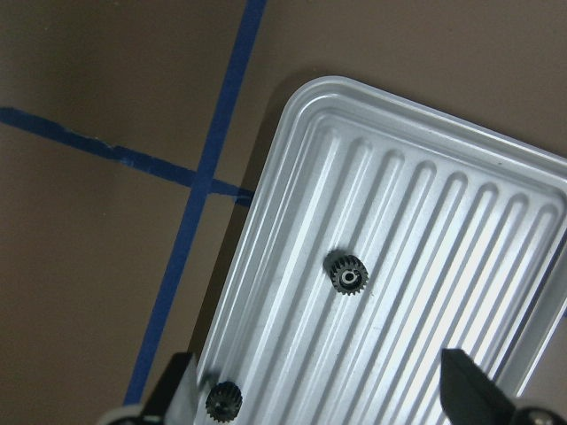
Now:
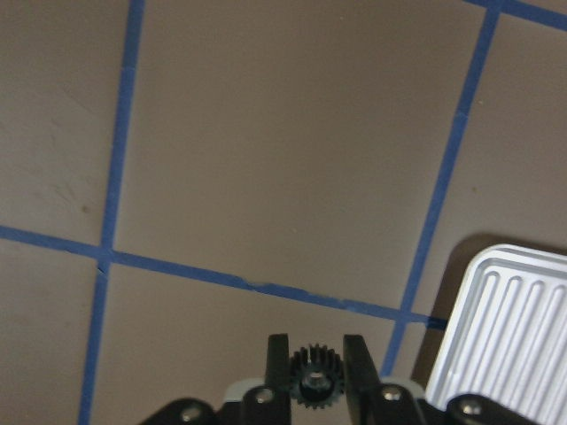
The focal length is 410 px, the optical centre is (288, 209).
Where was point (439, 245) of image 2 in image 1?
[257, 78]
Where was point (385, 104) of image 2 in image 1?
out of view
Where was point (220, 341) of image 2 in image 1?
out of view
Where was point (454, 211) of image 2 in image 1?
[279, 26]
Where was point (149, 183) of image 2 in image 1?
out of view
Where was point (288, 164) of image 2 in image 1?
out of view
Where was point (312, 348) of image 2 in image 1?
moved
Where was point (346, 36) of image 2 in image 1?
out of view
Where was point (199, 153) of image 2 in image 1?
out of view
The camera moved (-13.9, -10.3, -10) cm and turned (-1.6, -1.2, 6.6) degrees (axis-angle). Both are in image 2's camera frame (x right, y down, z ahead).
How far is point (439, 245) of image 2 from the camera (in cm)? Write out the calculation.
Match in image 1: (257, 78)
Lens distortion: small
Corrected for the turn = (257, 78) rotated by (1.6, 1.2, -6.6) degrees = (250, 70)
Shift in x = 250 - 439 = -189 px
Pixels from centre = 250 - 288 = -38 px
Depth = (focal length · move right - pixels from centre · move ahead) / shift = (410 · (-13.9) - (-38) · (-10)) / (-189) = (-5699 - 380) / (-189) = -6079 / (-189) = 32.2 cm
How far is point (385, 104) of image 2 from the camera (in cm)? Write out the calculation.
Match in image 1: out of view, so can't triangulate
Estimated depth ≈ 29.3 cm
